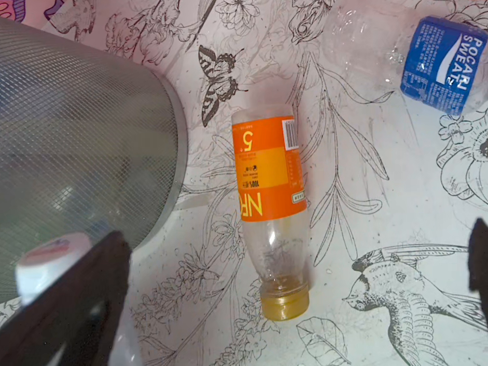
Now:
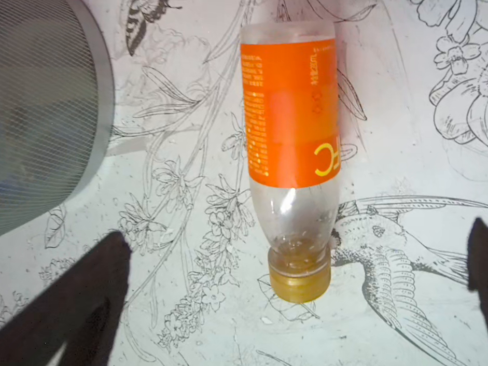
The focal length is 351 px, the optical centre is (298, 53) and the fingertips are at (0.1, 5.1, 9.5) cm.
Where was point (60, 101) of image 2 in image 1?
[151, 157]
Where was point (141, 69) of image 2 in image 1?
[211, 137]
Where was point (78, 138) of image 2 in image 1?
[157, 191]
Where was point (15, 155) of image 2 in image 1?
[118, 195]
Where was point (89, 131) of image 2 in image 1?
[165, 186]
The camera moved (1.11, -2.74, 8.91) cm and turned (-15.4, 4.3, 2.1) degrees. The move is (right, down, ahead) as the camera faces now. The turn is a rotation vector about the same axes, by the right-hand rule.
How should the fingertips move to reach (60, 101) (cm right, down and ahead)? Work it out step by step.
Match in image 1: (151, 157)
Lens distortion: small
Without the rotation = (151, 157) rotated by (15.4, -4.3, -2.1) degrees = (128, 67)
Parallax in x = 128 − 60 = 68 px
Pixels from centre = 128 − 298 = -170 px
Depth = (focal length × move right − pixels from centre × move ahead) ÷ parallax = (351 × 1.11 − (-170) × 8.91) ÷ 68 = (389.61 − (-1514.7)) ÷ 68 = 1904.31 ÷ 68 = 28.0 cm
Right of the camera ≈ -19.1 cm
Down from the camera ≈ 3.5 cm
Offset = (right, down, depth) − fingertips = (-19.1, 3.5, 28.0) − (0.1, 5.1, 9.5) = (-19.2, -1.6, 18.5) cm
Would closing now pinch that exact spot? no
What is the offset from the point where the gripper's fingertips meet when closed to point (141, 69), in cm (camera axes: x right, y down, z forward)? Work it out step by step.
Match in image 1: (211, 137)
Lens distortion: small
Without the rotation = (211, 137) rotated by (15.4, -4.3, -2.1) degrees = (187, 45)
Parallax in x = 187 − 141 = 46 px
Pixels from centre = 187 − 298 = -111 px
Depth = (focal length × move right − pixels from centre × move ahead) ÷ parallax = (351 × 1.11 − (-111) × 8.91) ÷ 46 = (389.61 − (-989.01)) ÷ 46 = 1378.62 ÷ 46 = 30.0 cm
Right of the camera ≈ -13.4 cm
Down from the camera ≈ 1.2 cm
Offset = (right, down, depth) − fingertips = (-13.4, 1.2, 30.0) − (0.1, 5.1, 9.5) = (-13.5, -3.9, 20.5) cm
Would closing now pinch that exact spot? no
